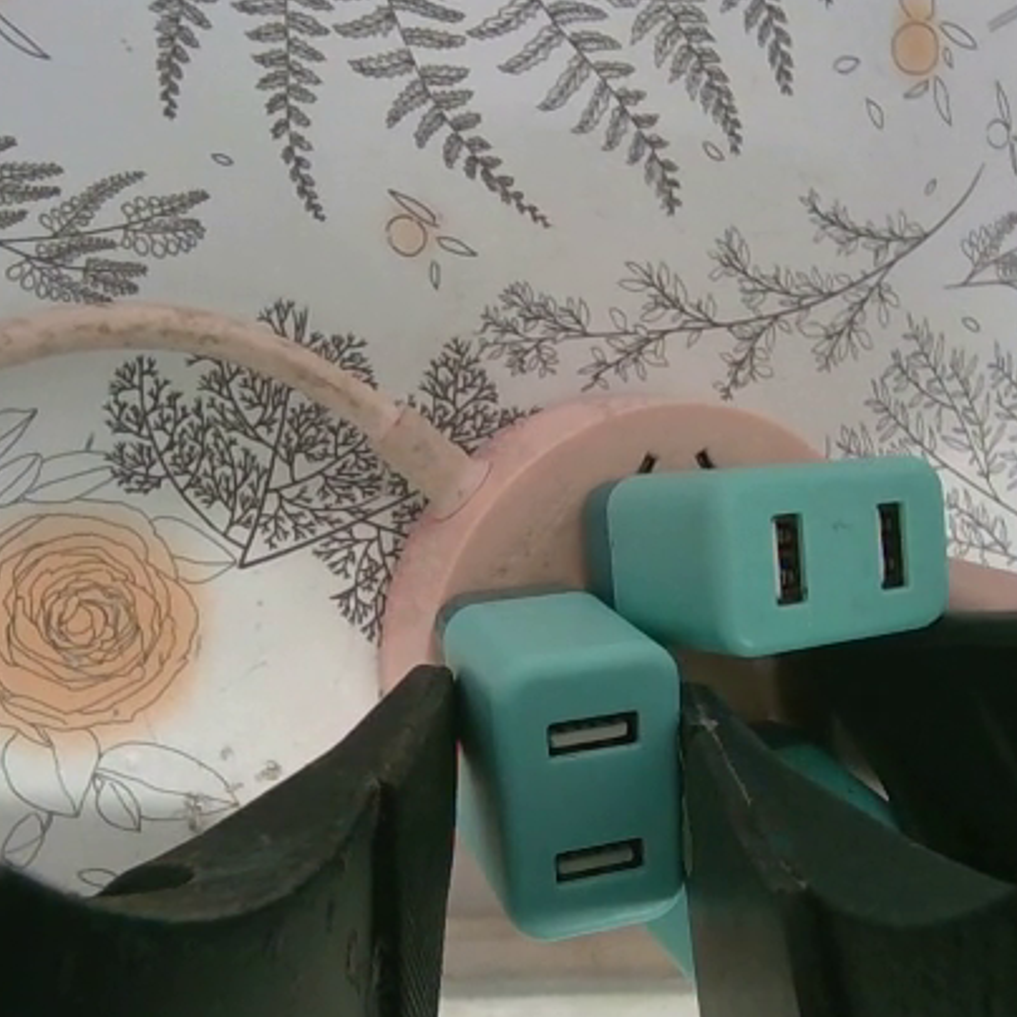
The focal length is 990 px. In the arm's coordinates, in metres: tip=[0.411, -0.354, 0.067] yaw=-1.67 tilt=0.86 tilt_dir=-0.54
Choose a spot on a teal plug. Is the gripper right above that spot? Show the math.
Teal plug: at (776, 557)
Spot straight below the gripper: (565, 695)
Gap right in the picture ≈ 0.020 m
Gap up in the picture ≈ 0.022 m
Picture right, in the arm's axes = (cos(yaw), sin(yaw)) = (cos(-1.67), sin(-1.67)) = (-0.099, -0.995)
Picture up, in the arm's axes = (-sin(yaw), cos(yaw)) = (0.995, -0.099)
Move = gap right × picture right + gap up × picture up = 0.020 × (-0.099, -0.995) + 0.022 × (0.995, -0.099) = (0.020, -0.022) m
Goal = tip + move = (0.411, -0.354) + (0.020, -0.022) = (0.431, -0.376) m
Distance to move = √(0.020² + (-0.022)²) = 0.030 m
Lined up (within 0.02 m)? 0.030 ≥ 0.02, so no
